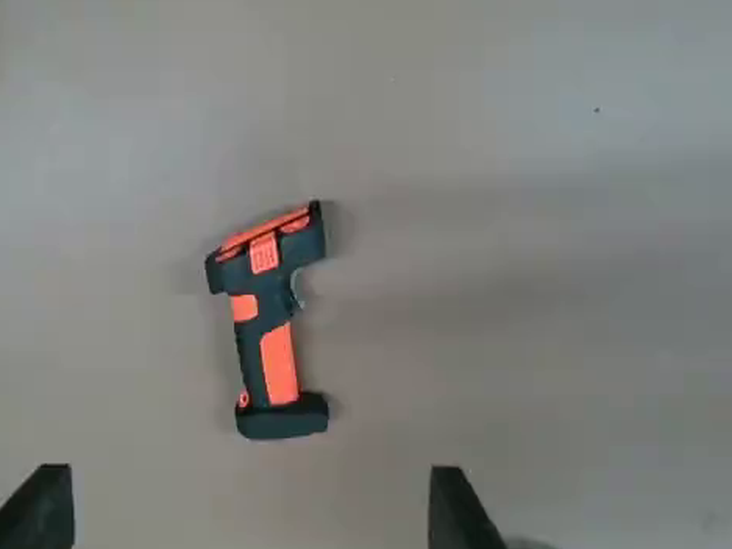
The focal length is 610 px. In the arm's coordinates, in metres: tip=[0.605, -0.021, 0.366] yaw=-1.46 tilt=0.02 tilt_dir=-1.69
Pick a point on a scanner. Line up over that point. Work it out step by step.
Scanner: at (267, 320)
Spot straight below the gripper: (275, 287)
Error right in the picture ≈ -0.007 m
Error up in the picture ≈ -0.028 m
Picture right, in the arm's axes = (cos(yaw), sin(yaw)) = (cos(-1.46), sin(-1.46)) = (0.111, -0.994)
Picture up, in the arm's axes = (-sin(yaw), cos(yaw)) = (0.994, 0.111)
Move = error right × picture right + error up × picture up = -0.007 × (0.111, -0.994) + (-0.028) × (0.994, 0.111) = (-0.029, 0.004) m
New position = tip + move = (0.605, -0.021) + (-0.029, 0.004) = (0.576, -0.017) m
Length of the move = √((-0.029)² + 0.004²) = 0.029 m
Already lined up (within 0.02 m)? 0.029 ≥ 0.02, so no
